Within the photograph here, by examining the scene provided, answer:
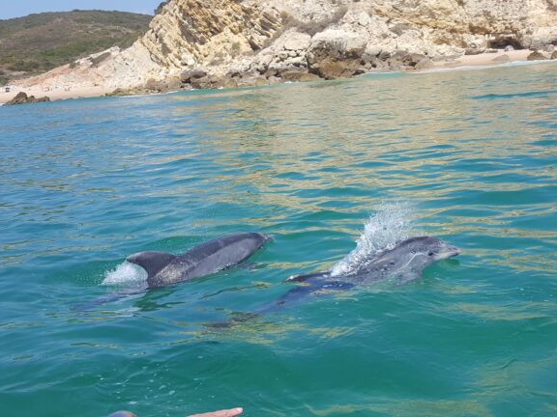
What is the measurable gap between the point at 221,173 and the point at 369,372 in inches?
384

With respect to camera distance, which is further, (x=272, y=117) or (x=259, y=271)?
(x=272, y=117)

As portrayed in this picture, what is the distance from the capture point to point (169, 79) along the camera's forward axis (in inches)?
2246

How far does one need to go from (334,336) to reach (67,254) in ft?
16.7

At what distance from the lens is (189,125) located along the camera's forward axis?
25.1m

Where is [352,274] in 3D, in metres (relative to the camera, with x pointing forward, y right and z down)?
(6.61, 0.83, 0.74)

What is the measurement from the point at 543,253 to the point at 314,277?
2704mm

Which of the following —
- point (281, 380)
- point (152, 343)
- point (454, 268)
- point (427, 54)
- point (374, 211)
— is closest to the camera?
point (281, 380)

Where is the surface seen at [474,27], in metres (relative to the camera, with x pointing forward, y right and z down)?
(47.68, 15.98, -14.80)

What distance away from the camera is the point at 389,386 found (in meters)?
4.38

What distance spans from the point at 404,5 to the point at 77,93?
114ft

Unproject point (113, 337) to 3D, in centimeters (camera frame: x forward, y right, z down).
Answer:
(578, -159, 125)

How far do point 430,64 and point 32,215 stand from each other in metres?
36.2

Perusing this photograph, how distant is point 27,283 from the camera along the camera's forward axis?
7.79 m

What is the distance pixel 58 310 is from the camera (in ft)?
22.3

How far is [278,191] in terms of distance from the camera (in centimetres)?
1149

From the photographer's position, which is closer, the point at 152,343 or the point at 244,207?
the point at 152,343

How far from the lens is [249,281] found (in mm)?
7159

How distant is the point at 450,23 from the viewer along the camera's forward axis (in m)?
48.1

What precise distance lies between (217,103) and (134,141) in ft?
42.5

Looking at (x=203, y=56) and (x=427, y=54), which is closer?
(x=427, y=54)

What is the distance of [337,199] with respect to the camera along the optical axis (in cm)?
1041

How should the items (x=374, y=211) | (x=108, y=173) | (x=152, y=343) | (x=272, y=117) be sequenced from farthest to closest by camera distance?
(x=272, y=117) → (x=108, y=173) → (x=374, y=211) → (x=152, y=343)
